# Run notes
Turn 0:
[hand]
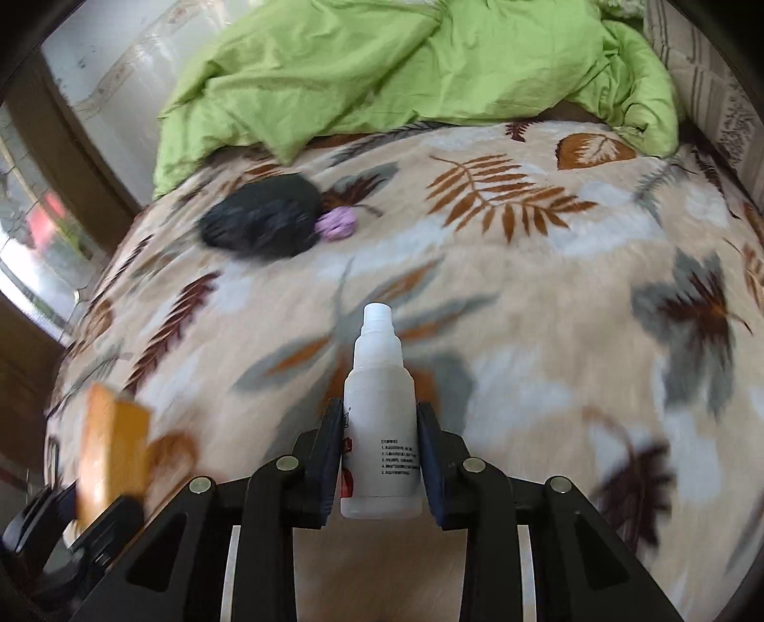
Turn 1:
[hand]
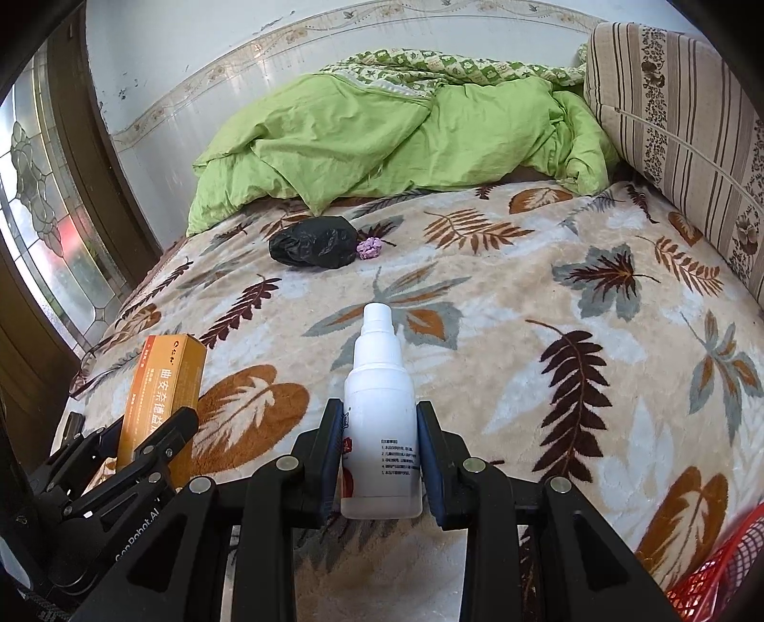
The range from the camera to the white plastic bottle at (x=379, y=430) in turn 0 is 10.2 cm.
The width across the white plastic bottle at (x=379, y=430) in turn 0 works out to 2.8 cm.
